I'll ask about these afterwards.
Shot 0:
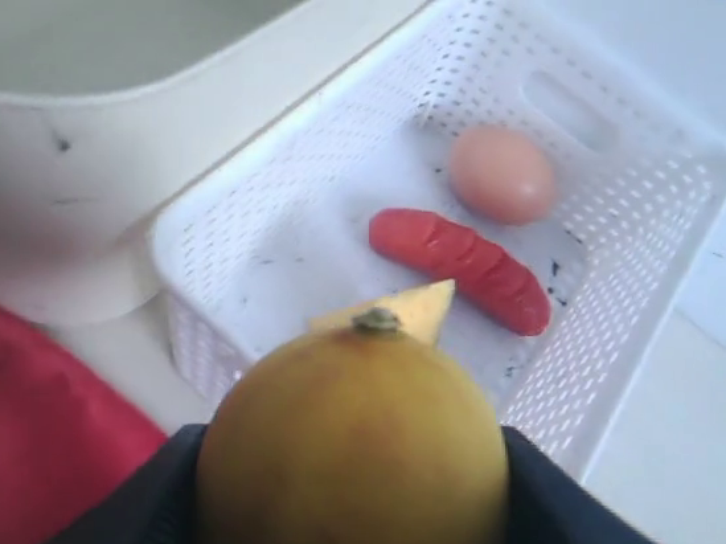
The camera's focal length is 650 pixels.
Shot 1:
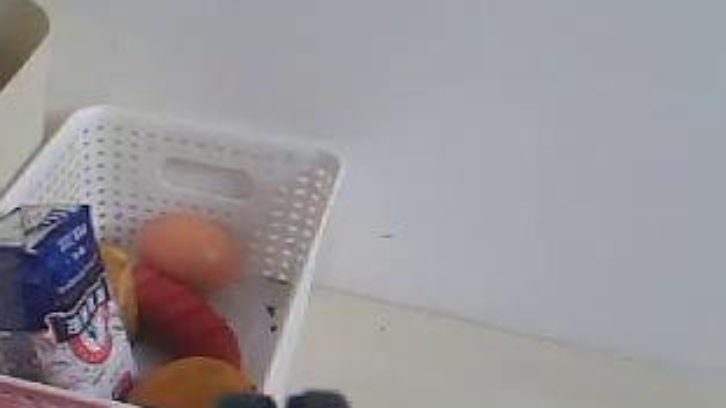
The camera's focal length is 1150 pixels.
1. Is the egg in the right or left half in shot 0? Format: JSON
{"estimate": "right"}
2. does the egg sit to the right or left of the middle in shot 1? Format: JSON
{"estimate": "left"}
